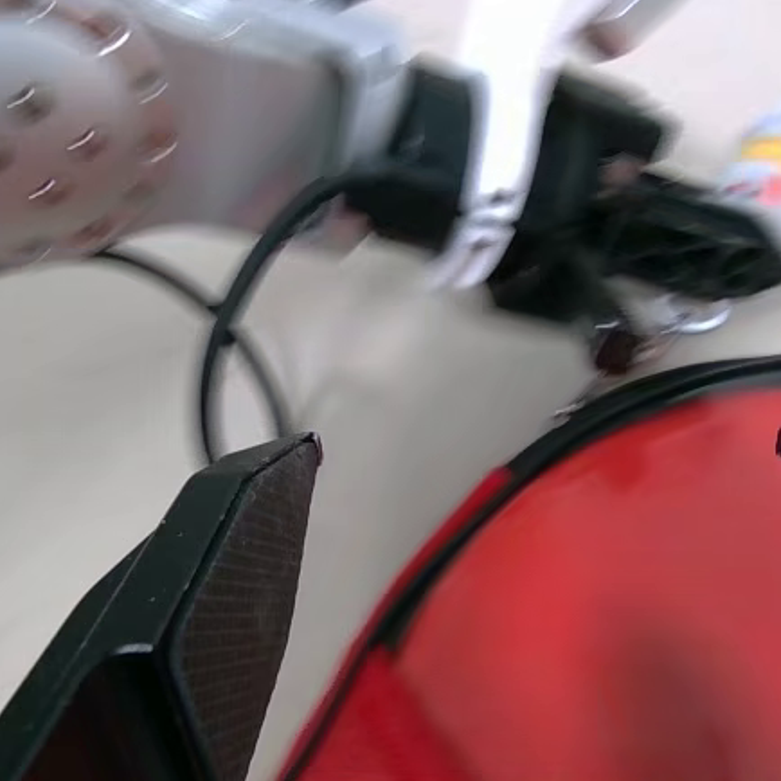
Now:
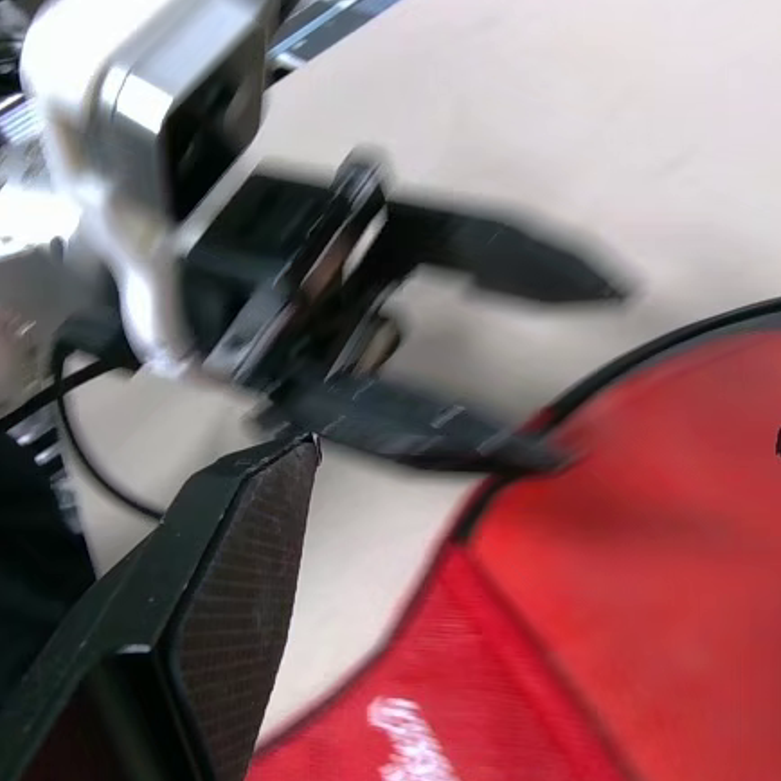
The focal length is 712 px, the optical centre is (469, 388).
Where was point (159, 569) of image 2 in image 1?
on the gripper
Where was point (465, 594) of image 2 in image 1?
[407, 724]
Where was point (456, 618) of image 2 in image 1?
[394, 758]
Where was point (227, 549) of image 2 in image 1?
on the gripper
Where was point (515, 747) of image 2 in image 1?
out of view
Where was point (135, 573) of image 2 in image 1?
on the gripper
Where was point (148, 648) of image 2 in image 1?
on the gripper
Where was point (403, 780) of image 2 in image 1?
out of view
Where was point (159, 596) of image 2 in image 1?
on the gripper
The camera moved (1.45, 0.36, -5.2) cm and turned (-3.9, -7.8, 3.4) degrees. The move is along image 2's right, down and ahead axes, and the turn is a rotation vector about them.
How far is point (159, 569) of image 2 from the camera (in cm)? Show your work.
Match in image 1: it moves with the camera, so can't triangulate
Depth by eye: about 6.5 cm
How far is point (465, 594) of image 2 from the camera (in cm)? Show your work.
Match in image 1: (407, 724)
Lens distortion: small
Corrected for the turn = (407, 724) rotated by (3.9, 7.8, -3.4) degrees = (523, 666)
Disparity in y = 666 - 594 = 72 px
Pixels from centre = 666 - 388 = 278 px
Depth = (focal length * move down - pixels from centre * move ahead) / disparity = (712 * 0.36 - 278 * (-5.2)) / 72 = (256.32 - (-1445.6)) / 72 = 1701.92 / 72 = 23.6 cm
